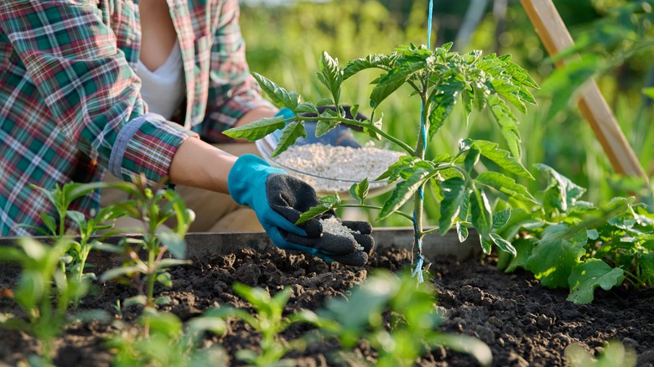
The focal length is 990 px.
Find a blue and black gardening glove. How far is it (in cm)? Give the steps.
Location: (288, 209)
Edges: (232, 169), (365, 261)
Size in the image = √((365 - 232)² + (261 - 169)²) = 162 px
Real size ≈ 20.6 cm
Distance from the camera = focal length × real size / size in the image = 990 × 20.6 / 162 = 125.9 cm
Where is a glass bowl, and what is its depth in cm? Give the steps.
Location: (314, 178)
Edges: (257, 140), (391, 187)
Size in the image = √((391 - 257)² + (187 - 140)²) = 142 px
Real size ≈ 20.6 cm
Distance from the camera = focal length × real size / size in the image = 990 × 20.6 / 142 = 143.6 cm
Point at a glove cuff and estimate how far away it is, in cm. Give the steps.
Location: (248, 178)
Edges: (232, 198), (263, 160)
Size in the image = √((263 - 232)² + (198 - 160)²) = 49 px
Real size ≈ 6.5 cm
Distance from the camera = focal length × real size / size in the image = 990 × 6.5 / 49 = 131.3 cm
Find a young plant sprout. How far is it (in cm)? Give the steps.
Location: (437, 105)
Edges: (256, 78), (530, 173)
Size in the image = √((530 - 256)² + (173 - 78)²) = 290 px
Real size ≈ 33.3 cm
Distance from the camera = focal length × real size / size in the image = 990 × 33.3 / 290 = 113.7 cm
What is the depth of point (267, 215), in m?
1.256
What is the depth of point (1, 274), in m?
1.215
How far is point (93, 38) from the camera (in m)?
1.387
